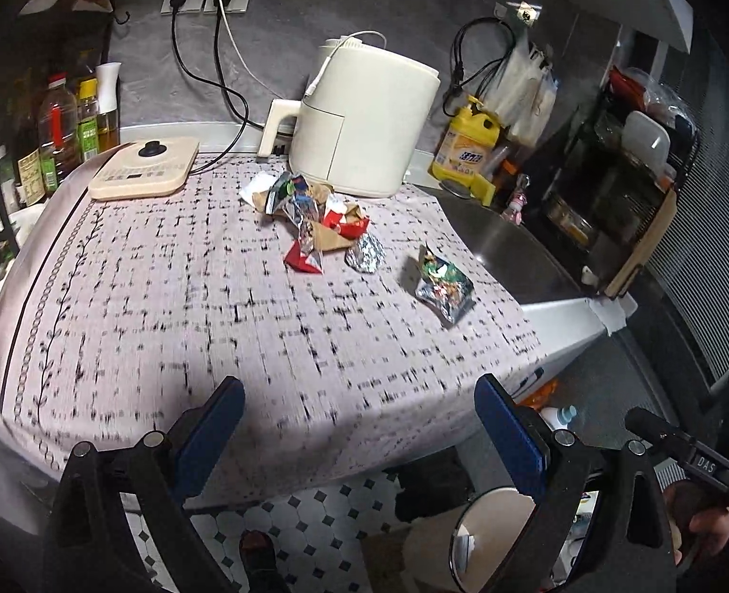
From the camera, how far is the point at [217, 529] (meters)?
0.669

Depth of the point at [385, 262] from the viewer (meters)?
0.378

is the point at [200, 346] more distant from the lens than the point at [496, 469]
no

